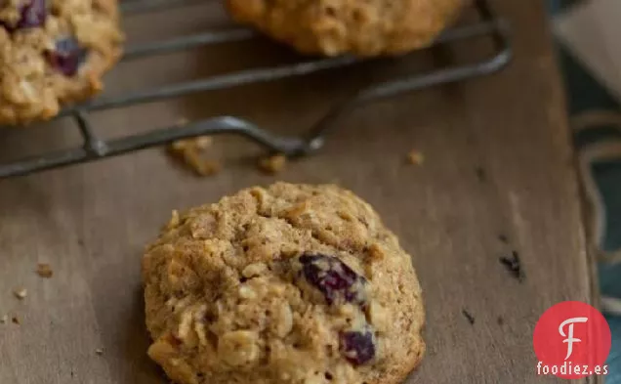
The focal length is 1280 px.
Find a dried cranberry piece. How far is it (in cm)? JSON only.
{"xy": [333, 278], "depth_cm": 25.8}
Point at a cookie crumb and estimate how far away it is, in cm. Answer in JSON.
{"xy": [194, 154], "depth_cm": 30.6}
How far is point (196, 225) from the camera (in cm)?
27.4
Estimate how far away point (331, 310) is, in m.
0.257
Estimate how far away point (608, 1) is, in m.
0.337
